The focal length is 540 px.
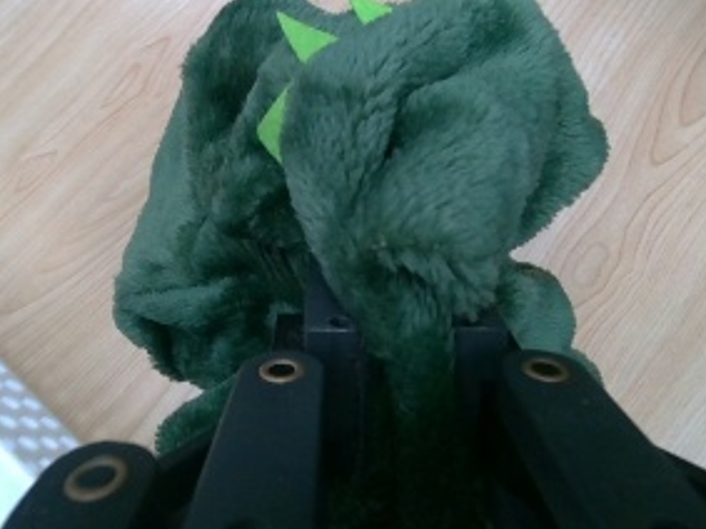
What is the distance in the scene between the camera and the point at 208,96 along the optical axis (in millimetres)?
103

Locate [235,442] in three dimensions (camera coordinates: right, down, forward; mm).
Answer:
(-13, 20, 60)

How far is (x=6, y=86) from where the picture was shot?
0.33 m

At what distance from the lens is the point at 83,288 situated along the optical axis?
285mm

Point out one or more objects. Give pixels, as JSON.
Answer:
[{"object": "plush", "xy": [410, 168]}]

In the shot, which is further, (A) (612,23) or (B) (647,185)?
(A) (612,23)

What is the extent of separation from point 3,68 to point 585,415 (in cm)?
39.3

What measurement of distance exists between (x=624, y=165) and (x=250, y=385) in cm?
26.9

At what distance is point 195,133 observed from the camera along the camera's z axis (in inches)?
4.20

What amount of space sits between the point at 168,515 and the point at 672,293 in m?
0.26

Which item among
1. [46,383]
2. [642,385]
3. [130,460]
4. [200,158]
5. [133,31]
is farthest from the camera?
[133,31]

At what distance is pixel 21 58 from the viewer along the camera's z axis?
1.093 feet

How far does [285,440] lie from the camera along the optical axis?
0.199 feet

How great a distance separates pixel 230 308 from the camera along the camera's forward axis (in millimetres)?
118

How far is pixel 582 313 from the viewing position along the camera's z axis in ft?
0.86

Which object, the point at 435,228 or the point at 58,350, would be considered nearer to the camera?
the point at 435,228

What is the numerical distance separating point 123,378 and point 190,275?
178 mm

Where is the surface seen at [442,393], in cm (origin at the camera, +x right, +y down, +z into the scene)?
(1.3, 1.9, 8.1)
